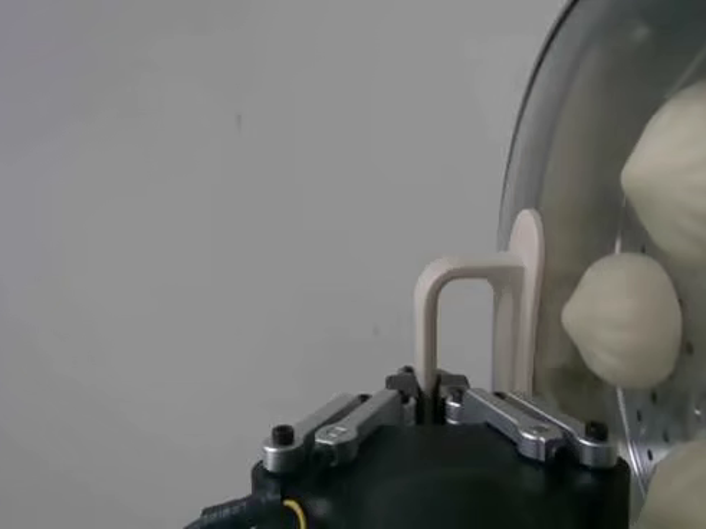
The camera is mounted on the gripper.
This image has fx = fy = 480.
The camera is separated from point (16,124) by 53.5 centimeters.
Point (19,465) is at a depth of 58.7 centimeters.
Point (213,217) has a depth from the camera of 52.8 centimeters.
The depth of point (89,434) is 57.6 centimeters.
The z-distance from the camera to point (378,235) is 51.6 centimeters.
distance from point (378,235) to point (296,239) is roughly 8.9 centimeters
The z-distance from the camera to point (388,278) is 52.2 centimeters.
